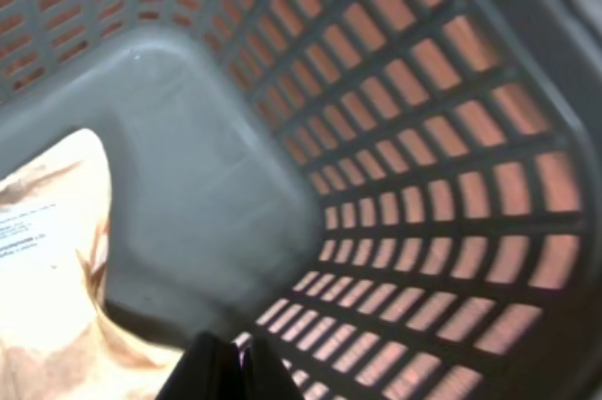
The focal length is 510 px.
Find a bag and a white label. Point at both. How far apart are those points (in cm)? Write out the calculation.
Bag: pixel (59, 379), depth ≈ 31.9 cm
White label: pixel (0, 242), depth ≈ 31.5 cm
Gap in the image plane ≈ 9.4 cm
Depth gap = 31.9 - 31.5 = 0.4 cm
Total distance = √(gap in the image plane² + depth gap²) = √(9.4² + 0.4²) = 9.4 cm
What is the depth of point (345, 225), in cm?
36.7
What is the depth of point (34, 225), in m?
0.32
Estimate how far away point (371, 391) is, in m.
0.22
